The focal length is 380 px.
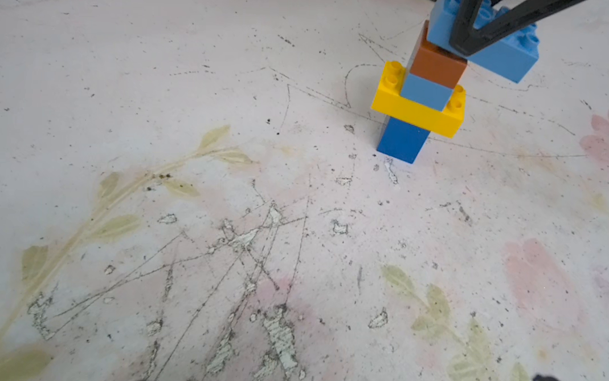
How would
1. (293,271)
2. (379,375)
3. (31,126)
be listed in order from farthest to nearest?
(31,126)
(293,271)
(379,375)

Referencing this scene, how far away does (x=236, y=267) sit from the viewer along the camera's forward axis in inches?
9.57

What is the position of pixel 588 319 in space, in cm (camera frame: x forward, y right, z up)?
(25.3, 20.2, -8.6)

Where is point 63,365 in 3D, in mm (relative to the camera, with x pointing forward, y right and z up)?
(206, -118, -82)

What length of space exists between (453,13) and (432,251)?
14.6 centimetres

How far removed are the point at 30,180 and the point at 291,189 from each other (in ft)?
0.527

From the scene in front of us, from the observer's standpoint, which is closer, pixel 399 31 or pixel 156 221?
pixel 156 221

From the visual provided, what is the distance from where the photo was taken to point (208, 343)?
0.219 metres

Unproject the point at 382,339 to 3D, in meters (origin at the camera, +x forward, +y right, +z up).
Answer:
(0.231, 0.048, -0.084)

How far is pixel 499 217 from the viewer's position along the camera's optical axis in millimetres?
289

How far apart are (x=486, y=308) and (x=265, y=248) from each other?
6.03 inches

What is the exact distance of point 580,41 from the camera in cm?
44.6

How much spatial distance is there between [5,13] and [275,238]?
10.94 inches

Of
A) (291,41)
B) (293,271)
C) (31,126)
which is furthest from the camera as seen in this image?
(291,41)

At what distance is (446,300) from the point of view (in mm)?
248

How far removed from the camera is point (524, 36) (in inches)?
8.15

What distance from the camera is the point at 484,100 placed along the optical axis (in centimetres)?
35.9

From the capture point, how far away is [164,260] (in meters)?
0.240

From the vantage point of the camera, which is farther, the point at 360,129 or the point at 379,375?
the point at 360,129

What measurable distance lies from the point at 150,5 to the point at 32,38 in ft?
0.308

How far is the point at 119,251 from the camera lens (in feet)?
0.787

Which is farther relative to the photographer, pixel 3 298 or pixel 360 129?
pixel 360 129

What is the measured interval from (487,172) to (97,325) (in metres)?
0.292
